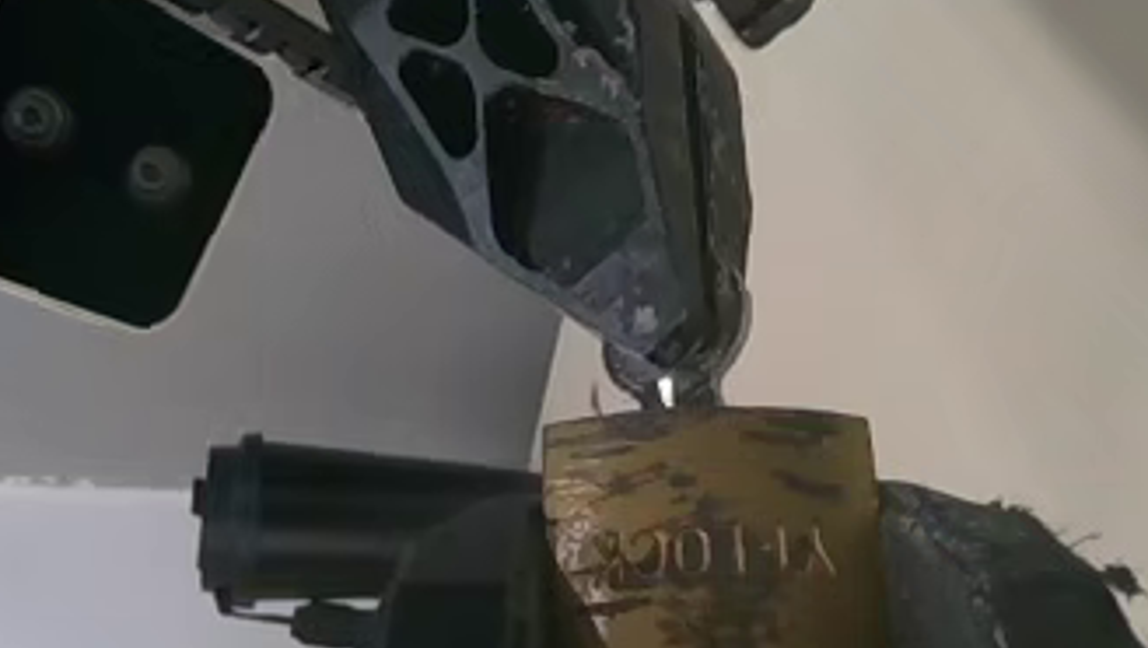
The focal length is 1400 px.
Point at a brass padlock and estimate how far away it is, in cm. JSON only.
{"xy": [719, 639], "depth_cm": 9.2}
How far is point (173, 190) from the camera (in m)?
0.18
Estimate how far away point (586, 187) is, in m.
0.11
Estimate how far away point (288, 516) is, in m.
0.61
